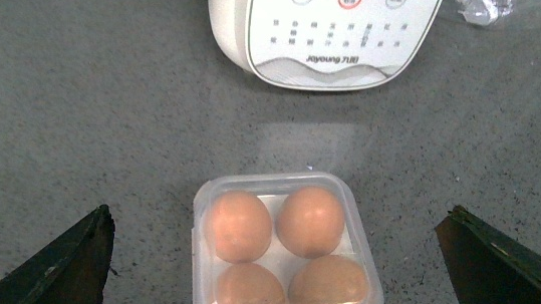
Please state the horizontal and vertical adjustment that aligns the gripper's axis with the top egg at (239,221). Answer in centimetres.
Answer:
0.9 left / 8.9 down
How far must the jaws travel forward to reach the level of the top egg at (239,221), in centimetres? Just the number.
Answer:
9.9
